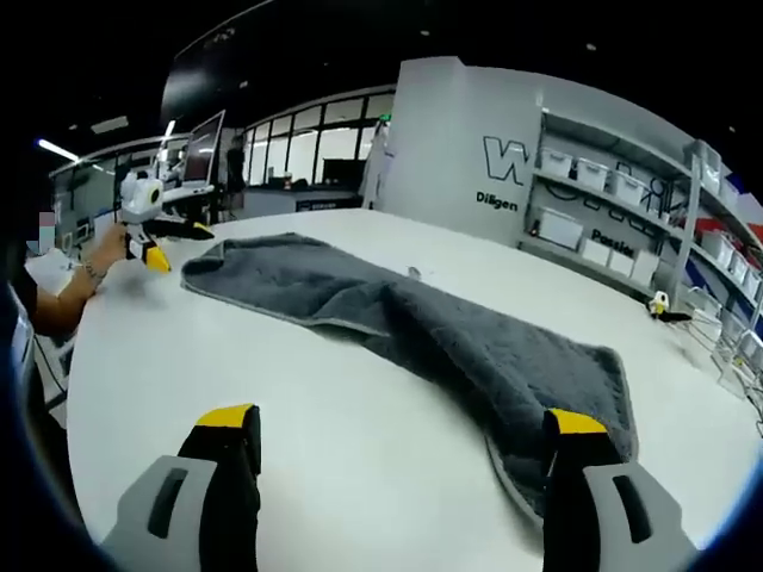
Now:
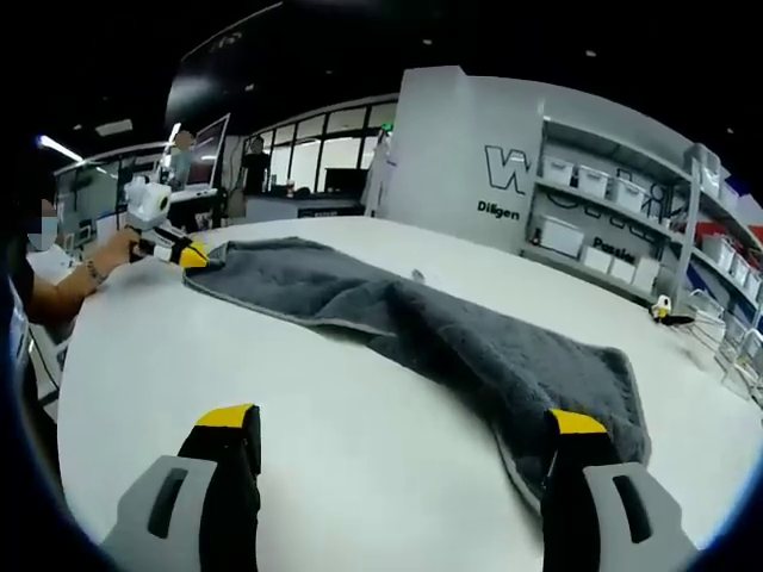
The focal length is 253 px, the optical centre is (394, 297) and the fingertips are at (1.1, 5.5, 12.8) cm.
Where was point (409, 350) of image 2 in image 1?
[403, 351]
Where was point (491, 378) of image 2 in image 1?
[481, 381]
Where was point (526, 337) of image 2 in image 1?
[519, 336]
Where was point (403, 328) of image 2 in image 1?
[398, 329]
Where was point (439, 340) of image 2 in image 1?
[432, 341]
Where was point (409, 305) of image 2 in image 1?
[403, 307]
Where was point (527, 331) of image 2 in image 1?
[520, 330]
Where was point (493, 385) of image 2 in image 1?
[482, 389]
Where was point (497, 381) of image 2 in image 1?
[486, 385]
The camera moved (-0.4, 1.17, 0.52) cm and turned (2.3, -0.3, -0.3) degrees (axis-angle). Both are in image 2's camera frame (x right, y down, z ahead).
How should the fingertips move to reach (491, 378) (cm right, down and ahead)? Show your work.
Match in image 1: (481, 381)
Lens distortion: small
Without the rotation = (481, 381) rotated by (-2.3, 0.3, 0.3) degrees = (483, 393)
Disparity in y = 393 − 378 = 15 px
Pixels from centre = 393 − 297 = 96 px
Depth = (focal length × move down − pixels from centre × move ahead) / disparity = (253 × 1.17 − 96 × 0.52) / 15 = (296.01 − 49.92) / 15 = 246.09 / 15 = 16.4 cm
Right of the camera ≈ 6.9 cm
Down from the camera ≈ 5.8 cm
From the fingertips = (right, down, depth) − fingertips = (6.9, 5.8, 16.4) − (1.1, 5.5, 12.8) = (5.8, 0.3, 3.6) cm
Between the fingers? no
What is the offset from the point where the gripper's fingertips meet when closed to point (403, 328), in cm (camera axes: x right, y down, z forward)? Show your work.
Match in image 1: (398, 329)
Lens distortion: small
Without the rotation = (398, 329) rotated by (-2.3, 0.3, 0.3) degrees = (399, 339)
Disparity in y = 339 − 328 = 11 px
Pixels from centre = 339 − 297 = 42 px
Depth = (focal length × move down − pixels from centre × move ahead) / disparity = (253 × 1.17 − 42 × 0.52) / 11 = (296.01 − 21.84) / 11 = 274.17 / 11 = 24.9 cm
Right of the camera = (x − centre x) × depth / focal length = (403 − 394) × 24.9 / 253 = 0.9 cm
Down from the camera = (y − centre y) × depth / focal length = (328 − 297) × 24.9 / 253 = 3.1 cm
From the fingertips = (right, down, depth) − fingertips = (0.9, 3.1, 24.9) − (1.1, 5.5, 12.8) = (-0.2, -2.4, 12.1) cm
Between the fingers? no
